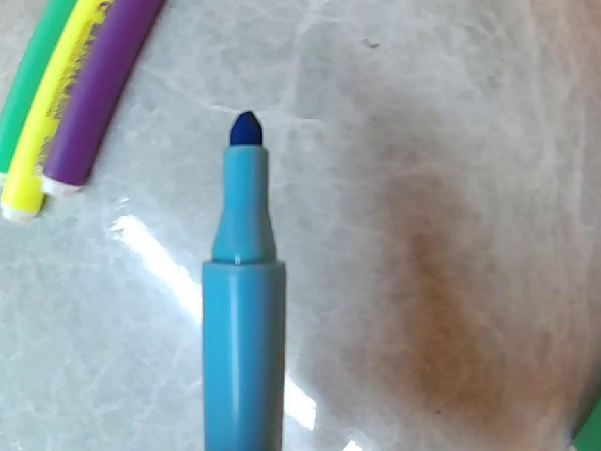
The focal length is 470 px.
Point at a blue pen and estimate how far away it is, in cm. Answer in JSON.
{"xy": [245, 279], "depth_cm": 7.4}
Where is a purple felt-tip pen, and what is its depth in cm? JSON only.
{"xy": [103, 76], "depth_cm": 13.8}
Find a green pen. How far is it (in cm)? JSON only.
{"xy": [599, 434], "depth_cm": 8.8}
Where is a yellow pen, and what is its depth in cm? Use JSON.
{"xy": [23, 190], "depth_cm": 15.1}
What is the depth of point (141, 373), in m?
0.153
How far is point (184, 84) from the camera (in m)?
0.140
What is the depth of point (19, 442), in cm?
18.2
